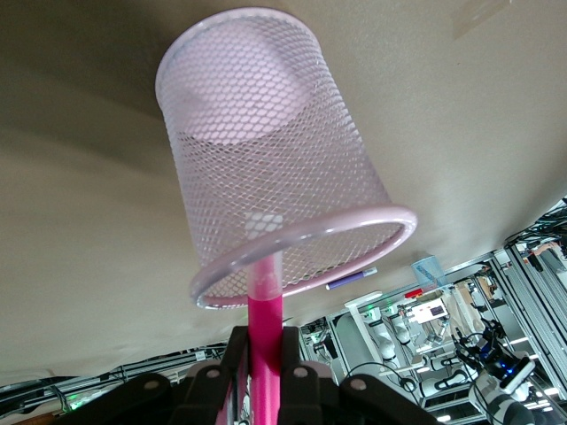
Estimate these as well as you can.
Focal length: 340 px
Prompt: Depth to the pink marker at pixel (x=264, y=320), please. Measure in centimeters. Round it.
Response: It's 14 cm away.

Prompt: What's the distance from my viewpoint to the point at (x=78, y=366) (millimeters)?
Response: 730 mm from the camera.

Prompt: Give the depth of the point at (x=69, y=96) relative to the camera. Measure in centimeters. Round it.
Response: Depth: 14 cm.

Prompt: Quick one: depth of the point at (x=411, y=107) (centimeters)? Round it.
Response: I'd say 24 cm.

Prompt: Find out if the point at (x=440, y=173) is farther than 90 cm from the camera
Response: No

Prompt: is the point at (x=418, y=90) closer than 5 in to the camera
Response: No

